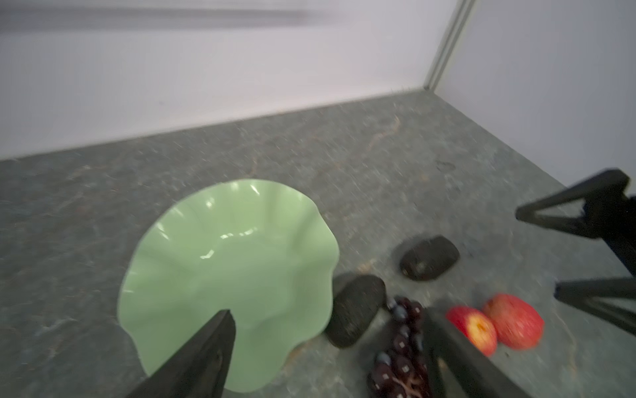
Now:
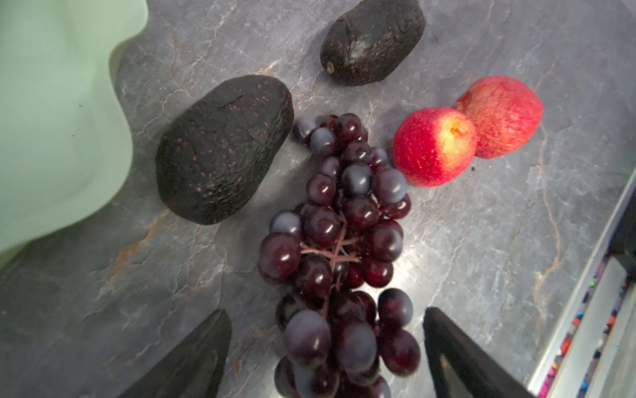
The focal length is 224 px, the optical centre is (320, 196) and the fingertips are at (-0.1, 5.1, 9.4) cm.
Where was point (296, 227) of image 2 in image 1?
[389, 362]
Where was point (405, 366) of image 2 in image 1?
out of view
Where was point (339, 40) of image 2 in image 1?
[410, 262]
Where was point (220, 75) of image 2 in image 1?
[347, 264]
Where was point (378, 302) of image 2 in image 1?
out of view
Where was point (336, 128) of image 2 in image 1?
[408, 307]
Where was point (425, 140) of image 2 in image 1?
[461, 328]
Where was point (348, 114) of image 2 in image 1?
[415, 302]
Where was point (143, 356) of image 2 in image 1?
out of view
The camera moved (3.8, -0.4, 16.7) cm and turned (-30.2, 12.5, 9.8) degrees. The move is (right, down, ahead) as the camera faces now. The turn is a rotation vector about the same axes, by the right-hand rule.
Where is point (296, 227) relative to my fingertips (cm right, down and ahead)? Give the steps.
In image 1: (389, 362)
Lens distortion: small
Corrected for the turn = (389, 362) rotated by (30.2, -12.5, -9.8) degrees = (342, 211)
Parallax in x = 342 − 296 = 46 px
Pixels from centre = 342 − 320 = 22 px
Depth = (focal length × move right − pixels from centre × move ahead) ÷ parallax = (224 × 3.8 − 22 × 16.7) ÷ 46 = (851.2 − 367.4) ÷ 46 = 483.8 ÷ 46 = 10.5 cm
Right of the camera = (x − centre x) × depth ÷ focal length = (296 − 320) × 10.5 ÷ 224 = -1.1 cm
Down from the camera = (y − centre y) × depth ÷ focal length = (227 − 196) × 10.5 ÷ 224 = 1.5 cm
Offset = (right, down, depth) − fingertips = (-1.1, 1.5, 10.5) − (-0.1, 5.1, 9.4) = (-1.0, -3.6, 1.1) cm
Between the fingers? no
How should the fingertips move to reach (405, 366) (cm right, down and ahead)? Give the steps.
In image 1: out of view, so can't triangulate
Depth by eye ≈ 9.7 cm
Right of the camera ≈ 3.7 cm
Down from the camera ≈ 6.9 cm
Offset = (right, down, depth) − fingertips = (3.7, 6.9, 9.7) − (-0.1, 5.1, 9.4) = (3.8, 1.8, 0.3) cm
Between the fingers? maybe
